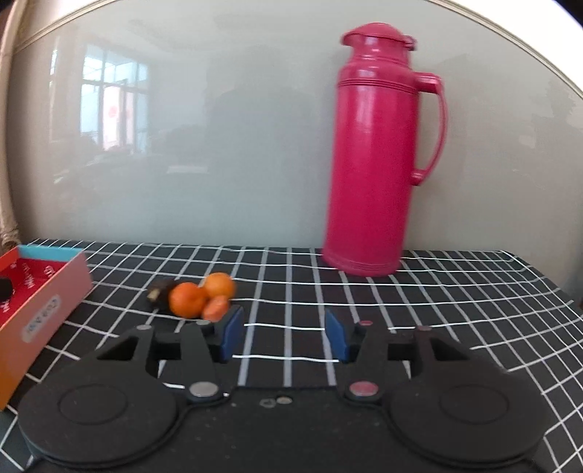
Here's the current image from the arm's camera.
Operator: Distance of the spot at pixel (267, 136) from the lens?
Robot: Approximately 43.2 centimeters.
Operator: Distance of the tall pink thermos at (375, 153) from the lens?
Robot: Approximately 33.3 centimeters.
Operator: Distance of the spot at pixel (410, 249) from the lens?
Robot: Approximately 50.9 centimeters.
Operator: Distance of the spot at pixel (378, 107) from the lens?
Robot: Approximately 30.8 centimeters.
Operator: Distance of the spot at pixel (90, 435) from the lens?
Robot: Approximately 3.3 centimeters.
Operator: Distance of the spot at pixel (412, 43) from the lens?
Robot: Approximately 27.3 centimeters.
